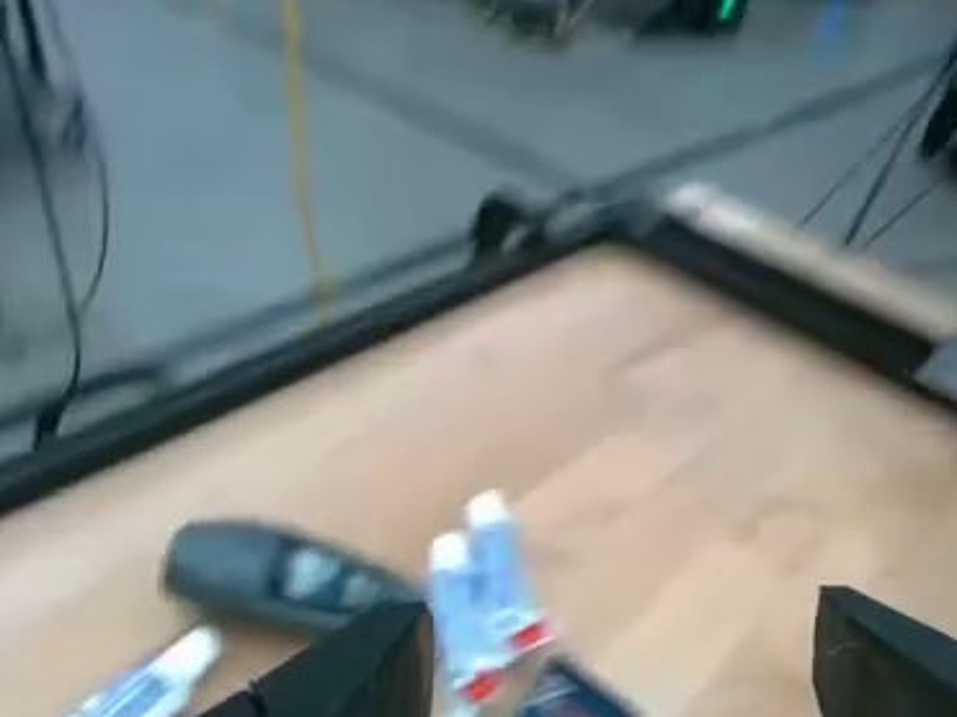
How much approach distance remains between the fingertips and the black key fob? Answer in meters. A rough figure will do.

Roughly 0.22 m.

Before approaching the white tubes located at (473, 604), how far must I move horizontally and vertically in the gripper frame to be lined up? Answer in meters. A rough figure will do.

It's 0.04 m to the left and 0.13 m down.

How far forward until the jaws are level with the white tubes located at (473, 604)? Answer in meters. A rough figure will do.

0.24 m more.

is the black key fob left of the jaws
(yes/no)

yes

